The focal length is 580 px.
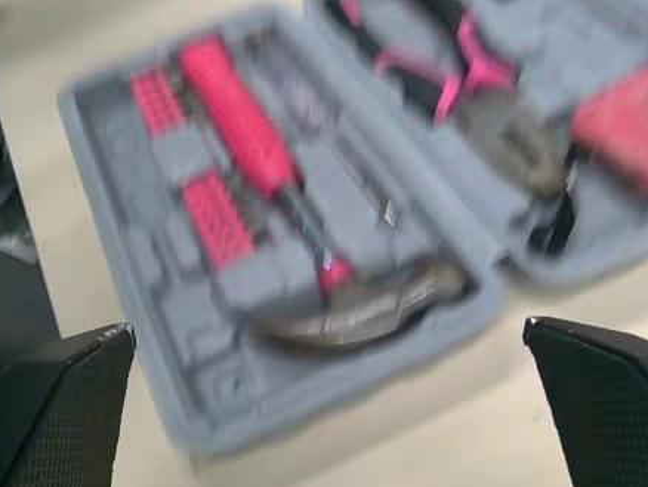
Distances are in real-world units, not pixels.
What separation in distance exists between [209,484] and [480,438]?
0.283 feet

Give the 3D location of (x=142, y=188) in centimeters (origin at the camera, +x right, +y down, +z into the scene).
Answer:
(-7.8, -2.3, 24.8)

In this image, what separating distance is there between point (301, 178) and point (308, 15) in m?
0.11

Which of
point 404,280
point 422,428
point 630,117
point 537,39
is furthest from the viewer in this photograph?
point 537,39

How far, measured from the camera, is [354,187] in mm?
230

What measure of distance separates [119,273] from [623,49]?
0.23 m

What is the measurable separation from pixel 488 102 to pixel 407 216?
0.06 metres

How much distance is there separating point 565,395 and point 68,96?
0.26m

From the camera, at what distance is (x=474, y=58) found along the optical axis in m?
0.26

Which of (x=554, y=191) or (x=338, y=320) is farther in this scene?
(x=554, y=191)

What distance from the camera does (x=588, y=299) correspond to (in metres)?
0.20

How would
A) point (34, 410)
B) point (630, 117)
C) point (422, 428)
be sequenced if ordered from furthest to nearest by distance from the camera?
point (630, 117) → point (422, 428) → point (34, 410)

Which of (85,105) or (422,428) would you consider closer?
(422,428)

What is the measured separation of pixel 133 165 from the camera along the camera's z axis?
0.849 ft

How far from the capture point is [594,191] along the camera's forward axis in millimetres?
222

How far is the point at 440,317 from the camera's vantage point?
19.2cm

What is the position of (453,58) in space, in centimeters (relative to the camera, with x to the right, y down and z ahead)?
(5.7, -8.2, 27.1)

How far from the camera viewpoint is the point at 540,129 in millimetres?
237

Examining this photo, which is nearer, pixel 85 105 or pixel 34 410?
pixel 34 410

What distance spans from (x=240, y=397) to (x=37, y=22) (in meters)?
0.28

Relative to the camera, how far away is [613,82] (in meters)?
0.25

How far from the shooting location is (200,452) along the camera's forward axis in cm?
17.1

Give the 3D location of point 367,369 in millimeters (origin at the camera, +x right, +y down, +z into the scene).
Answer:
(14, 40, 184)
